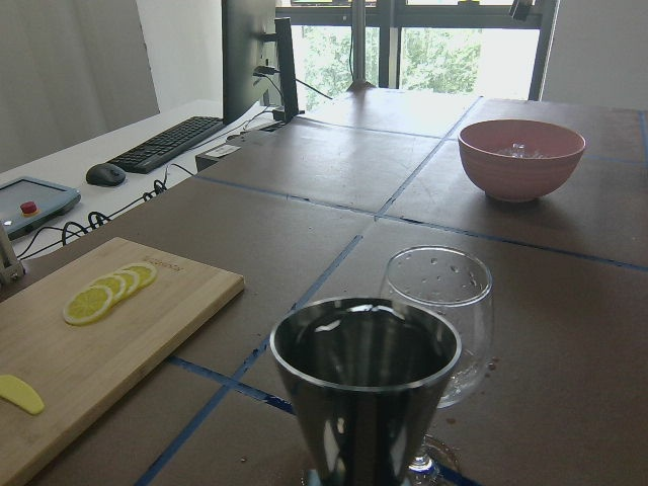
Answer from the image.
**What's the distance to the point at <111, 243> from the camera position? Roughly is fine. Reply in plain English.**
The point at <111, 243> is at a depth of 69 centimetres.

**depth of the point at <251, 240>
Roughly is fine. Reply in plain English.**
The distance from the camera to the point at <251, 240> is 71 centimetres.

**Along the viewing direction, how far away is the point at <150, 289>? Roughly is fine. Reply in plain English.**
Along the camera's viewing axis, the point at <150, 289> is 59 centimetres out.

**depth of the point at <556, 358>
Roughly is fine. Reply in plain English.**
The photo places the point at <556, 358> at a depth of 48 centimetres.

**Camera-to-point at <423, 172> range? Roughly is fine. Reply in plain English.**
The z-distance from the camera to the point at <423, 172> is 90 centimetres.

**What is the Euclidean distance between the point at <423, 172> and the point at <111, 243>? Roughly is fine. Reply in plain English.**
The real-world distance between the point at <423, 172> and the point at <111, 243> is approximately 56 centimetres.

